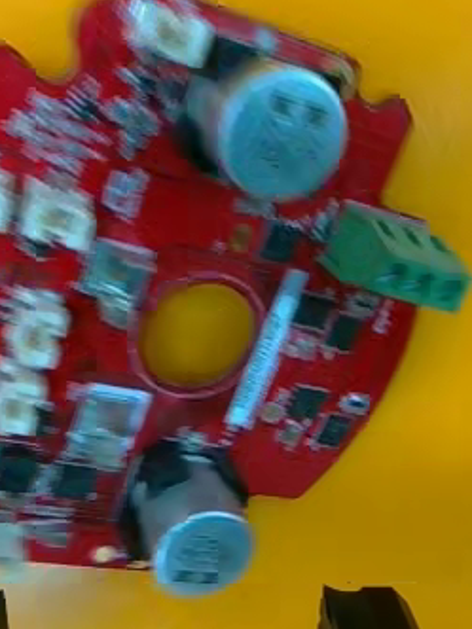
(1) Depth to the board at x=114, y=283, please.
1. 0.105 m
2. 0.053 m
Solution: 1.
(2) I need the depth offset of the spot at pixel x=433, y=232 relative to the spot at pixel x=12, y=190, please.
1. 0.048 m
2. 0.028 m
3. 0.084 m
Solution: 2.
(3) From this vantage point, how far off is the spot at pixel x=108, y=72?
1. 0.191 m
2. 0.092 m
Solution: 2.
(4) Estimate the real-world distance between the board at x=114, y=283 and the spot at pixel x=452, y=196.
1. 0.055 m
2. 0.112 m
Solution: 1.
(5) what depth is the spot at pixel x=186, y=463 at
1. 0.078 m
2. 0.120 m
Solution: 2.
